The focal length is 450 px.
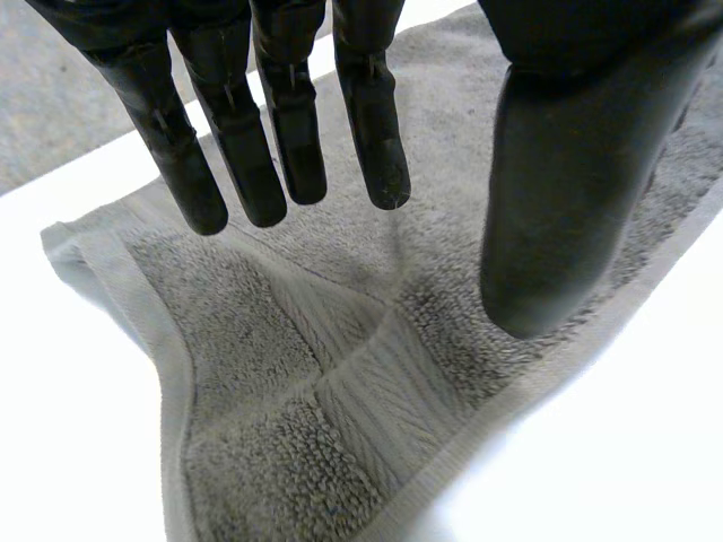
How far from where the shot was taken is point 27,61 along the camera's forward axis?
540 mm

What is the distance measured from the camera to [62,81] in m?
0.565

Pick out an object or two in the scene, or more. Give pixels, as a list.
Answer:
- towel (339,396)

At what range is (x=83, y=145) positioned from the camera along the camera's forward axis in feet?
1.974

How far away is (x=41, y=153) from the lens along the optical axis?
57.8 centimetres

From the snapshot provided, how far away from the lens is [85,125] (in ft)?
1.958
